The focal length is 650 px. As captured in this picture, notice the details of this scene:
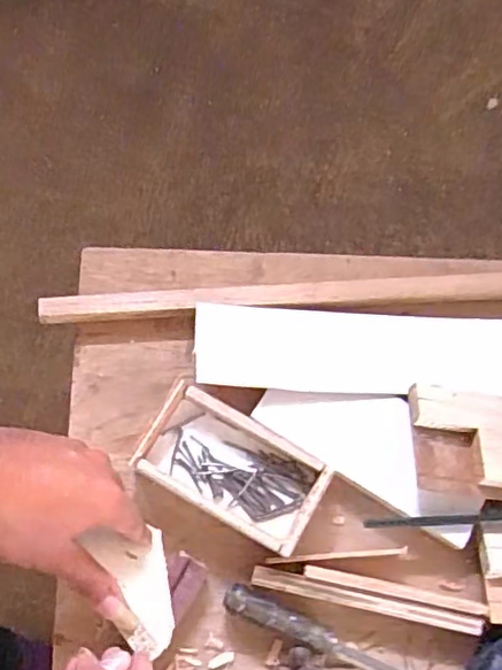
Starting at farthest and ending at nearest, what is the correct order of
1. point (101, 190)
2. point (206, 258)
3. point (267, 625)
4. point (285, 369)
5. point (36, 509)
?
point (101, 190) → point (206, 258) → point (285, 369) → point (267, 625) → point (36, 509)

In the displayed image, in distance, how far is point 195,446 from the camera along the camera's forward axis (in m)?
0.52

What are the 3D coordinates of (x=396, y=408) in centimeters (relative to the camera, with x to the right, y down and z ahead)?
(12.2, 6.2, 54.3)

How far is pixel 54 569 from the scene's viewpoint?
393 millimetres

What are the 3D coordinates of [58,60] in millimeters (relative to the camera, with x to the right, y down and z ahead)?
(-410, -578, 1403)

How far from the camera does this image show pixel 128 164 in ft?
4.75

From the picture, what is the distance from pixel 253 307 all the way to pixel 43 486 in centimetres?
24.6

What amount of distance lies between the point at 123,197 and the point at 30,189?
21.5cm

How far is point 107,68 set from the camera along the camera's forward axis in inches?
53.06

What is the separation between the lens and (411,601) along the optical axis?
494 millimetres

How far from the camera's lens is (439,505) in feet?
1.69

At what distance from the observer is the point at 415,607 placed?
0.49m

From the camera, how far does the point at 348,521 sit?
0.53 m

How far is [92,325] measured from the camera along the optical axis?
0.57 metres

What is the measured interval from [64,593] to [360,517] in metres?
0.25

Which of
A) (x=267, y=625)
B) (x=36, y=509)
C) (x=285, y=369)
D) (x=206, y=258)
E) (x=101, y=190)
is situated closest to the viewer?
(x=36, y=509)

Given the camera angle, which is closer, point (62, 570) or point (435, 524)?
point (62, 570)

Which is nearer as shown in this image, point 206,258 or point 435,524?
point 435,524

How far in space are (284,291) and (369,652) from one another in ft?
0.99

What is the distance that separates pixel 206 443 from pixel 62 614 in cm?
17.5

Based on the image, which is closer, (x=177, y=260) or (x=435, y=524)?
(x=435, y=524)

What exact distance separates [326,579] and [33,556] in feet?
0.75

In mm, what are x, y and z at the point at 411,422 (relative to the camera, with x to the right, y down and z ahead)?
(130, 71, 523)
